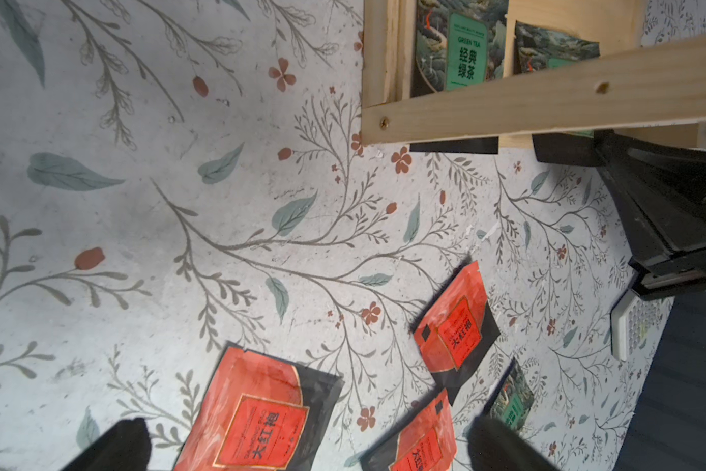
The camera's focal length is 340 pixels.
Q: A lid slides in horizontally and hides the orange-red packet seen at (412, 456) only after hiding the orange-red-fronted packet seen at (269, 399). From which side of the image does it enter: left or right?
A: left
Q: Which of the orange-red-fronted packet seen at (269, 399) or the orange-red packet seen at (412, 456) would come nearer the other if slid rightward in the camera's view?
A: the orange-red-fronted packet
